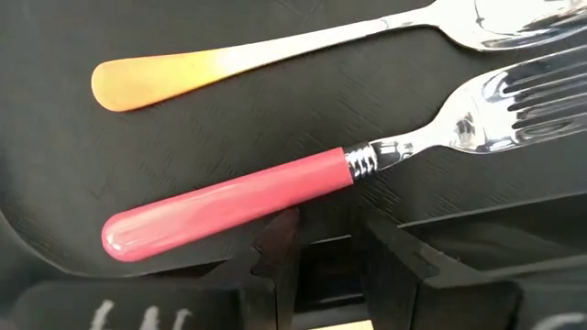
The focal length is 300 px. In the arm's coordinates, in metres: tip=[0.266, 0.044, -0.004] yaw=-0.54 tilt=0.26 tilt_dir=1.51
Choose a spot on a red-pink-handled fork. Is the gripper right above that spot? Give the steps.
Red-pink-handled fork: pixel (274, 198)
Spot straight below the gripper: (323, 221)
Offset right in the image: about -0.014 m
Offset up in the image: about 0.012 m
Image right, in the arm's axes = (cos(yaw), sin(yaw)) = (cos(-0.54), sin(-0.54)) = (0.858, -0.514)
Image up, in the arm's axes = (-sin(yaw), cos(yaw)) = (0.514, 0.858)
Move = offset right * image right + offset up * image up = -0.014 * (0.858, -0.514) + 0.012 * (0.514, 0.858) = (-0.006, 0.017) m
New position = tip + move = (0.266, 0.044) + (-0.006, 0.017) = (0.260, 0.061) m
Distance to move = sqrt((-0.006)^2 + 0.017^2) = 0.018 m
Lined up (within 0.02 m)? 0.018 < 0.02, so yes
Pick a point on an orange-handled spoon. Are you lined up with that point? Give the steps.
Orange-handled spoon: pixel (257, 60)
Spot straight below the gripper: (323, 221)
Offset right in the image: about -0.022 m
Offset up in the image: about 0.057 m
Image right, in the arm's axes = (cos(yaw), sin(yaw)) = (cos(-0.54), sin(-0.54)) = (0.858, -0.514)
Image up, in the arm's axes = (-sin(yaw), cos(yaw)) = (0.514, 0.858)
Move = offset right * image right + offset up * image up = -0.022 * (0.858, -0.514) + 0.057 * (0.514, 0.858) = (0.010, 0.060) m
New position = tip + move = (0.266, 0.044) + (0.010, 0.060) = (0.276, 0.104) m
Distance to move = sqrt(0.010^2 + 0.060^2) = 0.061 m
Lined up (within 0.02 m)? 0.061 >= 0.02, so no
